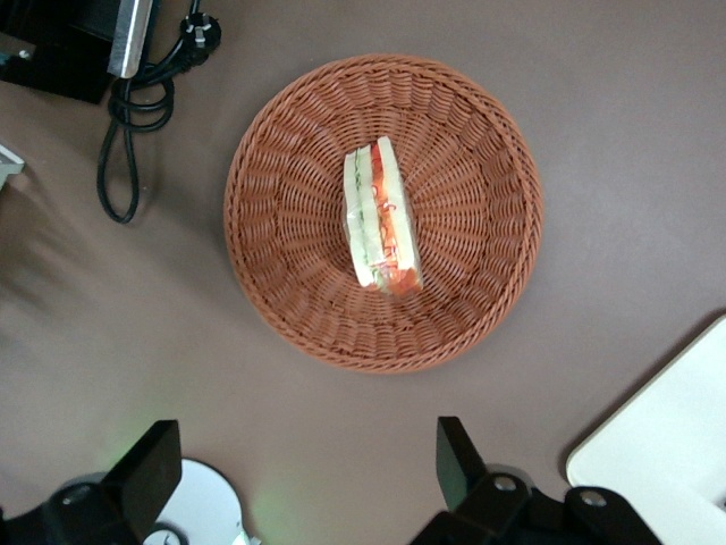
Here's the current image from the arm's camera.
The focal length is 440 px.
The actual distance between the basket at x=284, y=284 and the surface at x=187, y=232 is close to 13 centimeters.
In this image, the depth of the surface at x=608, y=203 is roughly 43 centimeters.
Measured from the camera, the basket at x=284, y=284 is 45 centimeters away.
The camera sees the surface at x=260, y=92 at a depth of 44 centimeters.
